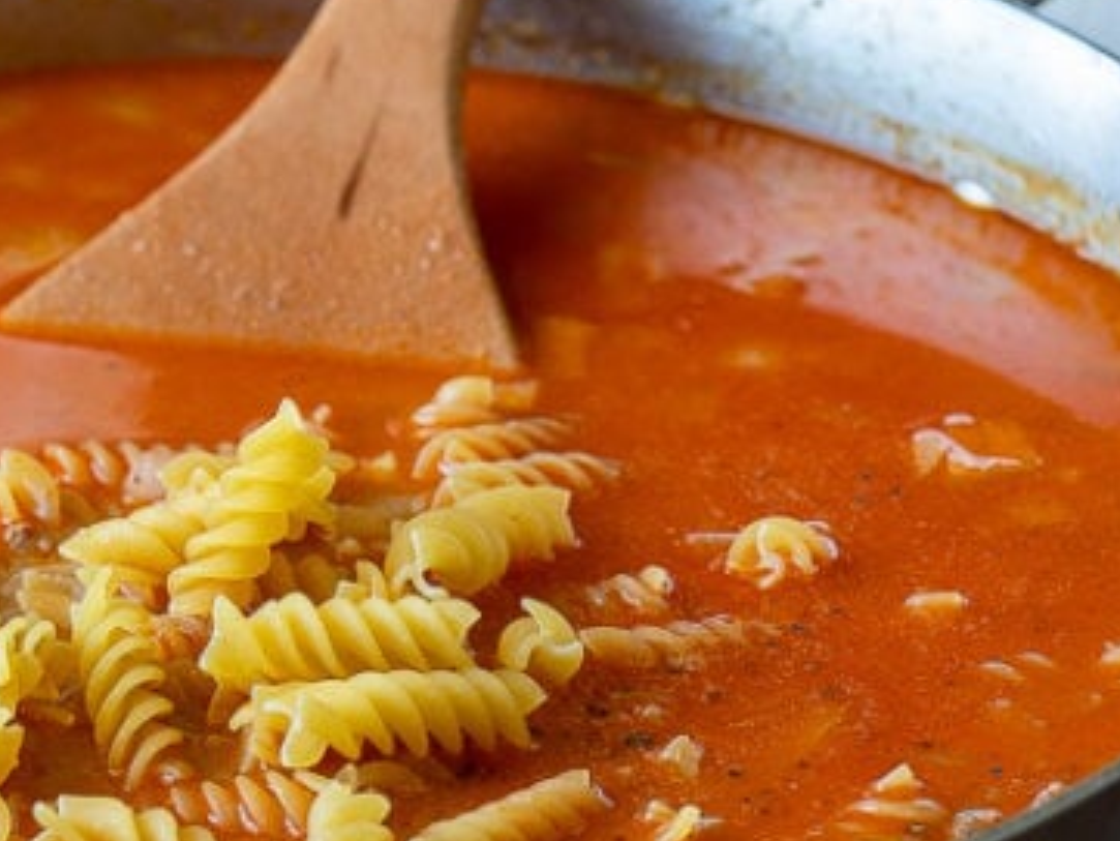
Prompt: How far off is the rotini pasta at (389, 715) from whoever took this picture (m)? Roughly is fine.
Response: about 0.67 m

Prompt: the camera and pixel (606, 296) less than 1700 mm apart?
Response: yep

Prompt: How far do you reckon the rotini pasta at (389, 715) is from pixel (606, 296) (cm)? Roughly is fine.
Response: about 13 cm

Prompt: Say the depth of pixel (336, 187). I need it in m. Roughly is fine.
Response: about 0.79 m

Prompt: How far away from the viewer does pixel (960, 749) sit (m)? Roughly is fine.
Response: about 0.69 m

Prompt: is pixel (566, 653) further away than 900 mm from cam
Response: nope

